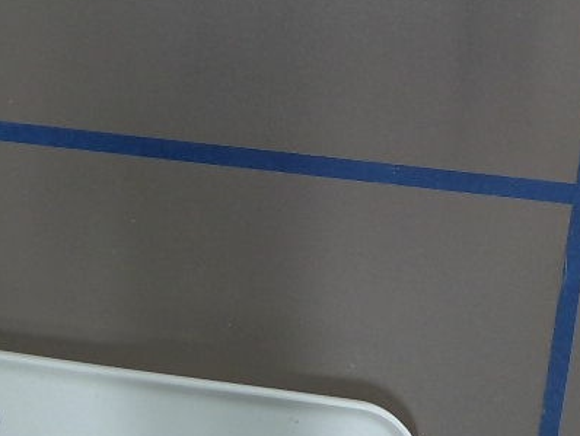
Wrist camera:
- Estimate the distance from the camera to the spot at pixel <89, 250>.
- approx. 34.6 cm
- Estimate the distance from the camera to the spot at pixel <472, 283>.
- approx. 33.2 cm
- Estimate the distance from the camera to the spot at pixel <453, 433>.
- approx. 33.8 cm
